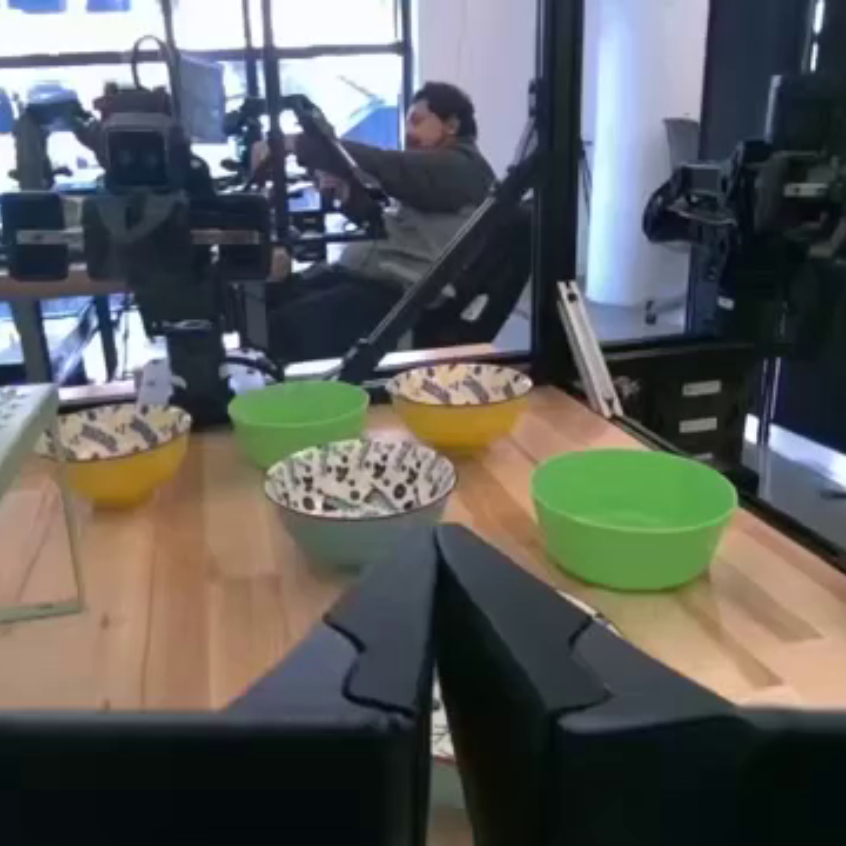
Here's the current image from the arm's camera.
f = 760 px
- Is the plain green bowl seen at [633, 504] on the left or right of the gripper as seen in the photo?
= right
- How far in the gripper's pointing direction does the plain green bowl seen at [633, 504] lie beyond the fingertips (centimetres)? Just the number.
= 36.8
